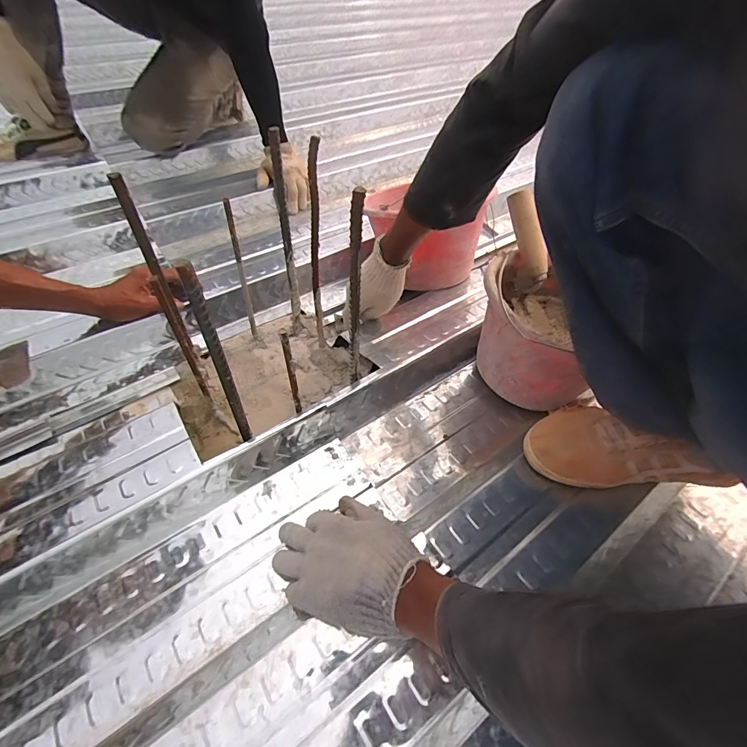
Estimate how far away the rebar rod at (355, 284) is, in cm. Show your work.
Opposite edges: (358, 186), (352, 382)
Actual size ≈ 23.7 cm
Size in pixels = √((358 − 352)² + (382 − 186)²) = 196 px
Focal length ≈ 390 px
Depth = focal length × actual size / size in pixels = 390 × 23.7 / 196 = 47.2 cm
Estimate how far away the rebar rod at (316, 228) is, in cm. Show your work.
Opposite edges: (312, 135), (319, 346)
Actual size ≈ 28.6 cm
Size in pixels = √((319 − 312)² + (346 − 135)²) = 211 px
Depth = focal length × actual size / size in pixels = 390 × 28.6 / 211 = 52.9 cm
